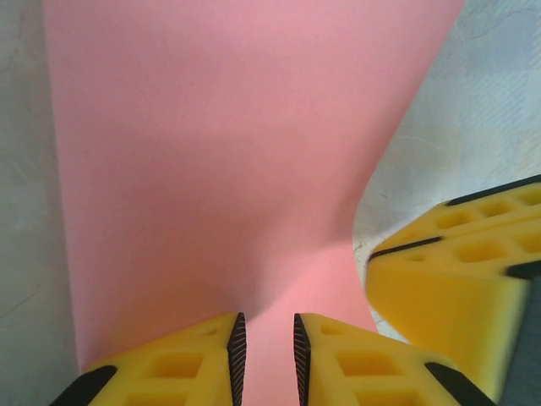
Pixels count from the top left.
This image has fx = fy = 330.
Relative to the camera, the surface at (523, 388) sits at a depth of 7 cm.
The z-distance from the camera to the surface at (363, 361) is 7 cm.
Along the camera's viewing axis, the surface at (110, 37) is 6 cm out.
